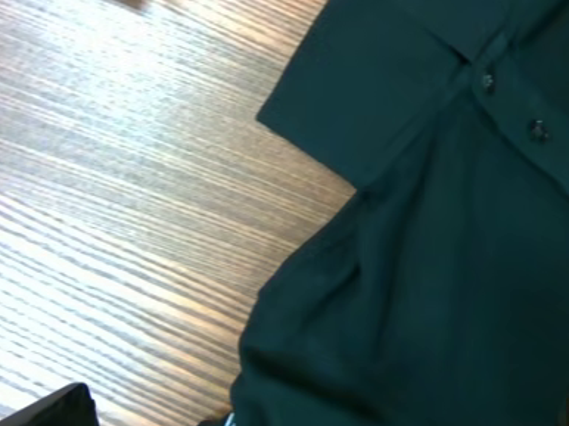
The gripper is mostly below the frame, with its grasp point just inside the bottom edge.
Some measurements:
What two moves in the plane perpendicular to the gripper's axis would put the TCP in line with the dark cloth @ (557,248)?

4.8 inches right, then 1.8 inches down

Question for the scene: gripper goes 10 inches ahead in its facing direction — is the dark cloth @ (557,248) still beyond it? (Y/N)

N

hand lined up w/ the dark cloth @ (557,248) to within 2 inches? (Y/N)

N

